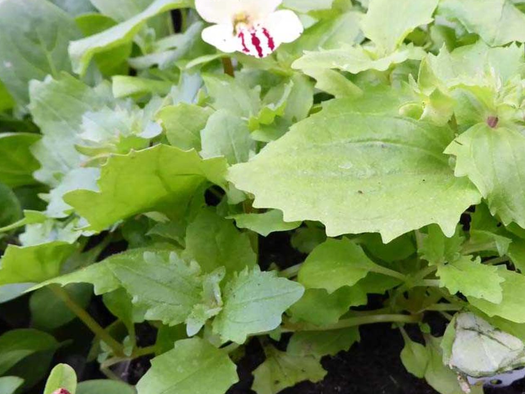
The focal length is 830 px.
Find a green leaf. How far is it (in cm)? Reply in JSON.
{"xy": [359, 172], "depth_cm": 21.5}
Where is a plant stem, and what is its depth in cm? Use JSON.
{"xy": [356, 321], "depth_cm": 24.7}
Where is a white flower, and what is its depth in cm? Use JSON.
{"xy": [246, 14], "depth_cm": 25.3}
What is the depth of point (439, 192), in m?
0.21
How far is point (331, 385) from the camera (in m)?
0.26
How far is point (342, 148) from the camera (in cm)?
21.7
